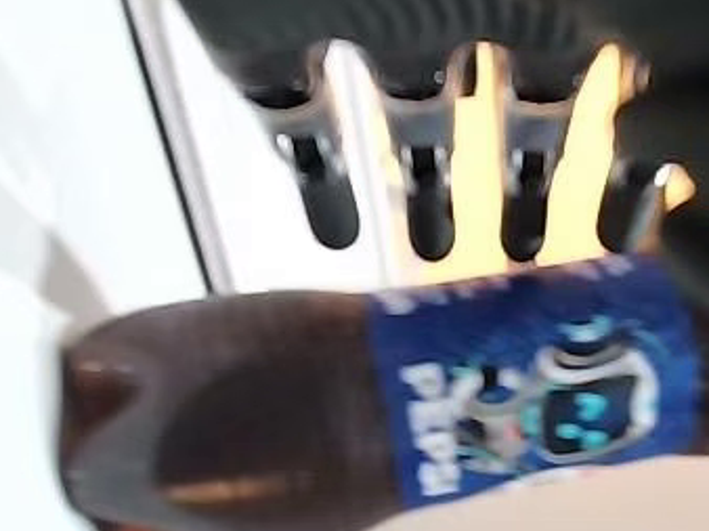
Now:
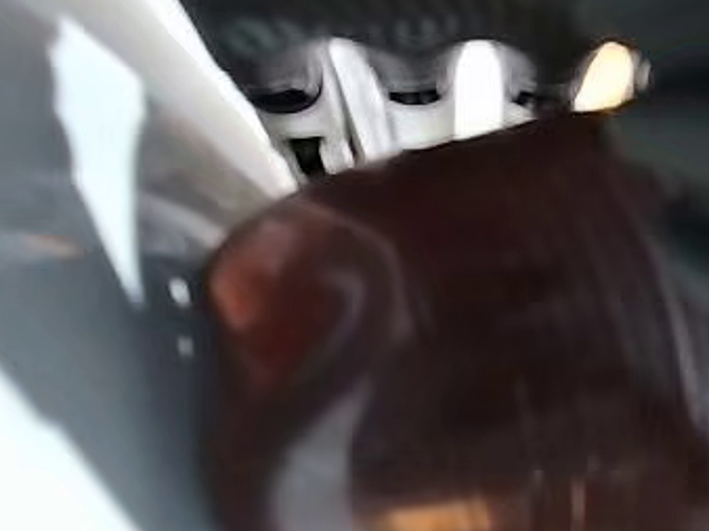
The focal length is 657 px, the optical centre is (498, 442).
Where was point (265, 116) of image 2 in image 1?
on the gripper
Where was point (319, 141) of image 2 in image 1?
on the gripper
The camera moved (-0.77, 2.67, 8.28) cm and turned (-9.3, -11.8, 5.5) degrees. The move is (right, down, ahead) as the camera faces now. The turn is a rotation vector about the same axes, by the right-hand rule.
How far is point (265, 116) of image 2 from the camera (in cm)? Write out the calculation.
In image 1: it moves with the camera, so can't triangulate
Estimated depth ≈ 10.6 cm
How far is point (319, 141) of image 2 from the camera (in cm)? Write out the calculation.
In image 1: it moves with the camera, so can't triangulate
Estimated depth ≈ 11.6 cm
